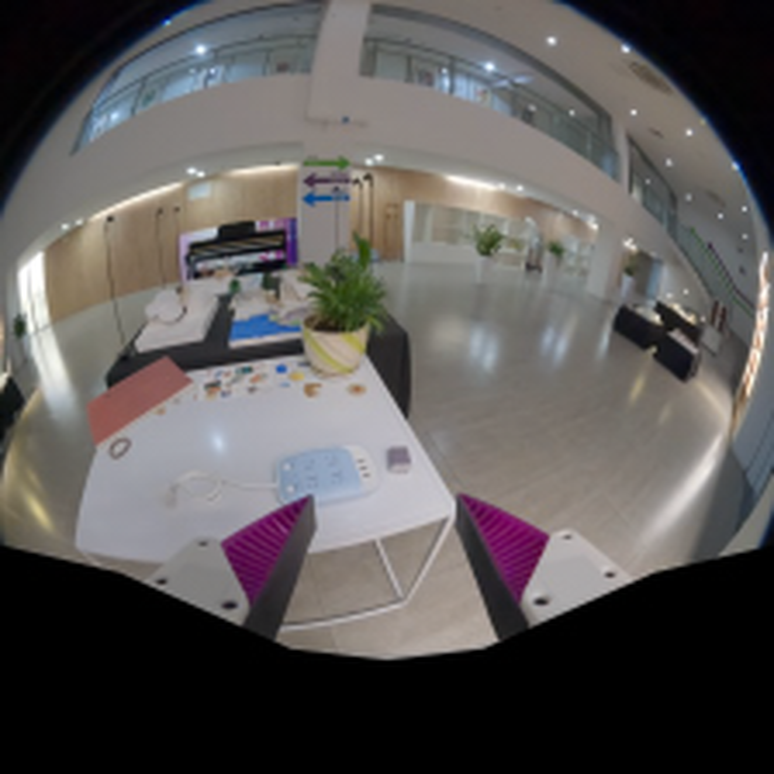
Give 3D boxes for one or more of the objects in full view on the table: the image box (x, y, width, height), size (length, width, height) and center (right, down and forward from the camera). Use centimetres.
- blue power strip: [276, 446, 101, 58]; [17.9, 11.0, 3.8]; [-11.3, 16.8, 52.4] cm

